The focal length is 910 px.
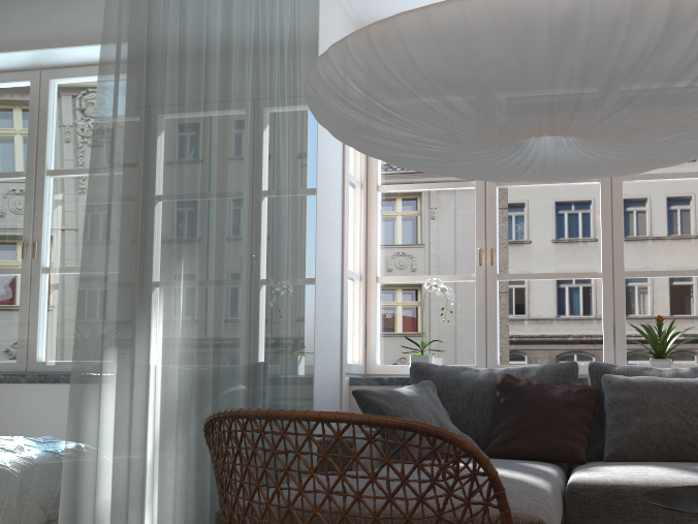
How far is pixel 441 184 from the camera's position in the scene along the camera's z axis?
5.20 meters

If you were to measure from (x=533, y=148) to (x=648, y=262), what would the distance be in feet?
189

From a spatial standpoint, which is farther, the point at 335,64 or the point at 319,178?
the point at 319,178

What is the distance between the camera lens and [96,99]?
2476 millimetres

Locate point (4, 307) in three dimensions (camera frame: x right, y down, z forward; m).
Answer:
(-0.76, 0.10, 2.07)

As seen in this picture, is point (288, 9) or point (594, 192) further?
point (594, 192)

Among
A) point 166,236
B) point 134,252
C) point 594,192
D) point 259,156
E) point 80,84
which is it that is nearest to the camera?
point 80,84

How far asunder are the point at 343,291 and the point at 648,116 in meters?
2.58

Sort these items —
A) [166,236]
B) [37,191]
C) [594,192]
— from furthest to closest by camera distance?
1. [594,192]
2. [166,236]
3. [37,191]

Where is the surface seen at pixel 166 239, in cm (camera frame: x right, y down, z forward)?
(-56, -7, 284)

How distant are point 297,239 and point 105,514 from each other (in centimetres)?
185

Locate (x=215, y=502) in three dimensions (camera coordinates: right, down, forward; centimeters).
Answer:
(-46, 82, 313)

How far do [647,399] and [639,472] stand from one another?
61cm

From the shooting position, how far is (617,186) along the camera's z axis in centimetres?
492

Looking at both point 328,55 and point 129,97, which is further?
point 129,97

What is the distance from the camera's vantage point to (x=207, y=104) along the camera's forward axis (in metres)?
3.17

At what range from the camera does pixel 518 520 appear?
2434 mm

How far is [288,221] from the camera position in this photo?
396cm

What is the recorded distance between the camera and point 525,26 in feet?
6.80

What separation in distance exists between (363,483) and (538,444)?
127 cm

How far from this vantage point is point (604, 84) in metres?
2.19

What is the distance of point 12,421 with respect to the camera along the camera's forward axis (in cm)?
208

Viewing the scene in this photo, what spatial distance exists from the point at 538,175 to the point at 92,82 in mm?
1404
